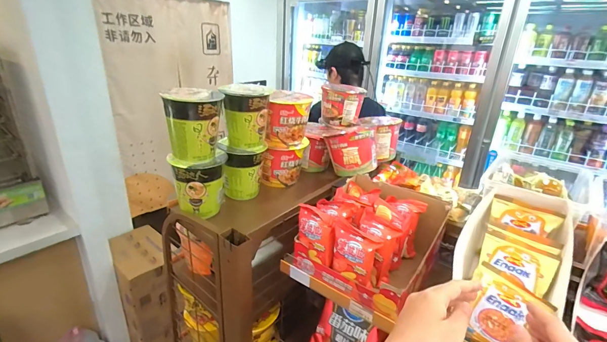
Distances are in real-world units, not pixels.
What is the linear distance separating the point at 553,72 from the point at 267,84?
1.829 meters

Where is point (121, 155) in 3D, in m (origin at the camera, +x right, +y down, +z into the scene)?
(-0.965, -0.082, 1.674)

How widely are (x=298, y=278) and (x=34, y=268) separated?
1362mm

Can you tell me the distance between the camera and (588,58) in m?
1.552

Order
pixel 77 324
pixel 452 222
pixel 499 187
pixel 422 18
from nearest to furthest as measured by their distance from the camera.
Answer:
pixel 499 187 → pixel 452 222 → pixel 77 324 → pixel 422 18

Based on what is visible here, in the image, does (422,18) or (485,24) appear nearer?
(485,24)

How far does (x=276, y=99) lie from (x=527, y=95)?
5.509 ft

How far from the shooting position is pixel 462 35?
6.073 feet

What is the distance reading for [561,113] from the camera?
1.676 metres

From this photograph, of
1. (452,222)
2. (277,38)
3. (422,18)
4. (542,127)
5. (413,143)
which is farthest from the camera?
(277,38)

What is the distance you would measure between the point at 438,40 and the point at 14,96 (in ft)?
7.521

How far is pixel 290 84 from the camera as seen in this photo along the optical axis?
2.558 metres

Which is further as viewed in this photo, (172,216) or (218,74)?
(218,74)

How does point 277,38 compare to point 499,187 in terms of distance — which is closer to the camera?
point 499,187

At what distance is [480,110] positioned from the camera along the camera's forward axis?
1.704 m

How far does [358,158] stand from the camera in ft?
2.501

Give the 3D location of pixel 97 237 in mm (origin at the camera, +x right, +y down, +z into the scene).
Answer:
(-946, 304, 1451)

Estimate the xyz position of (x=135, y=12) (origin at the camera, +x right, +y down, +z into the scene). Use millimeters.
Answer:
(-973, -917, 1830)

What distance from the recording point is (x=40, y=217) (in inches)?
54.91

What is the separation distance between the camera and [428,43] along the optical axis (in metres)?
2.004

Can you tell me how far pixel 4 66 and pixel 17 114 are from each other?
32.3 centimetres

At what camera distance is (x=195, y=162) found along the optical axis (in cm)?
60.7

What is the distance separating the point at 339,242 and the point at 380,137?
43.3cm
